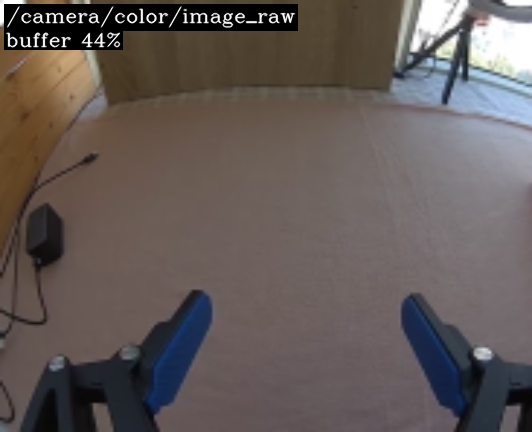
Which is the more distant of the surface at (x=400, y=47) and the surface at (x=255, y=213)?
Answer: surface at (x=400, y=47)
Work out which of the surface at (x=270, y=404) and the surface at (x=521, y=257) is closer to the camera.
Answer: surface at (x=270, y=404)
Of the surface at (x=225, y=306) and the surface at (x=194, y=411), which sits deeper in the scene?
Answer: surface at (x=225, y=306)
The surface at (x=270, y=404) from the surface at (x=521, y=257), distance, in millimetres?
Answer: 332
